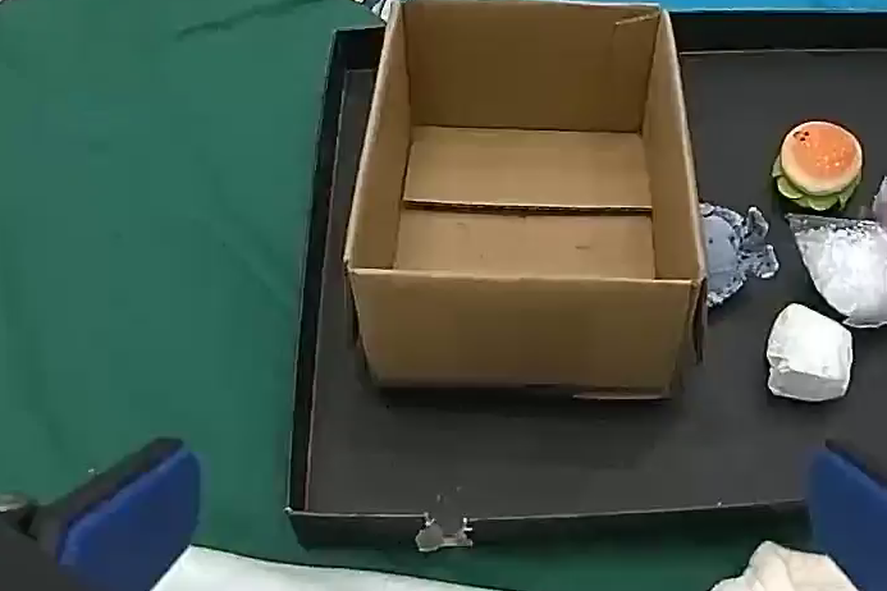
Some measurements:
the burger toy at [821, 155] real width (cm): 5.0
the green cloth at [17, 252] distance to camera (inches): 20.8
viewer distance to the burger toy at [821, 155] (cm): 52.6
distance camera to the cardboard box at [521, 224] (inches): 20.4
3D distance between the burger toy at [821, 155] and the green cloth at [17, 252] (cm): 48.2
